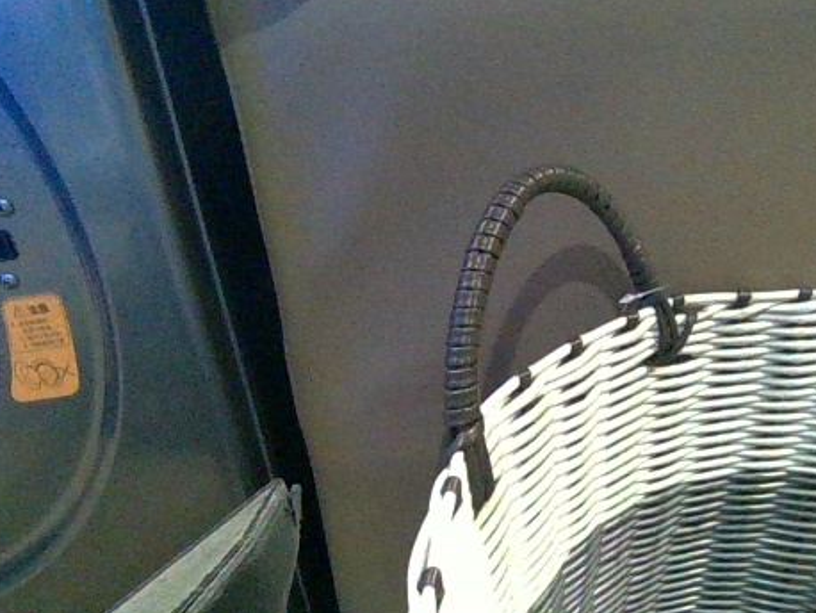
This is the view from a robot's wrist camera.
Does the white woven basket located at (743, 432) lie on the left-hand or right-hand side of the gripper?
right
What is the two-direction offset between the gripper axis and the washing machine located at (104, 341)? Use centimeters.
left: 21.9cm, down: 11.5cm
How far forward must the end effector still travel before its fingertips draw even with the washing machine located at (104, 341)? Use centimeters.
23.5cm
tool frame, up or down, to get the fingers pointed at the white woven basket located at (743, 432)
down
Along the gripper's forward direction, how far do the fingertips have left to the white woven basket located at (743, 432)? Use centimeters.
23.6cm
